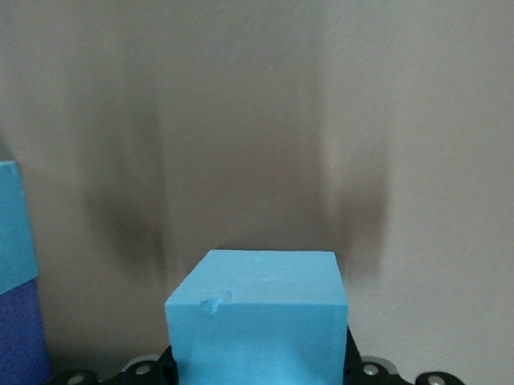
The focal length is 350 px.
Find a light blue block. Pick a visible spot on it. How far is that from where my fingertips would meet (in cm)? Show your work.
Where the fingertips would meet: pixel (267, 349), depth ≈ 16.4 cm
Light blue block: pixel (257, 319), depth ≈ 11.1 cm
Forward = object depth - fingertip depth = 11.1 - 16.4 = -5.3 cm
Right of the fingertips ≈ 0.0 cm
Down from the fingertips ≈ -3.0 cm
Distance = sqrt(forward^2 + right^2 + down^2) = sqrt((-5.3)^2 + 0.0^2 + (-3.0)^2) = 6.1 cm
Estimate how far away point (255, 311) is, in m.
0.110
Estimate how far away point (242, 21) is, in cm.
14.6
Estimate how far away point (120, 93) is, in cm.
15.6
